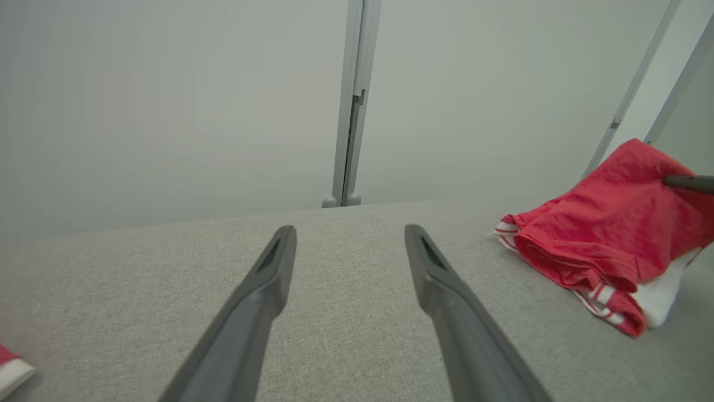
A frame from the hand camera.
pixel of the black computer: Not found
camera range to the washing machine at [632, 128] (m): No washing machine in this image
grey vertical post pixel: [354, 111]
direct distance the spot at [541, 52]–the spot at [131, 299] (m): 1.009
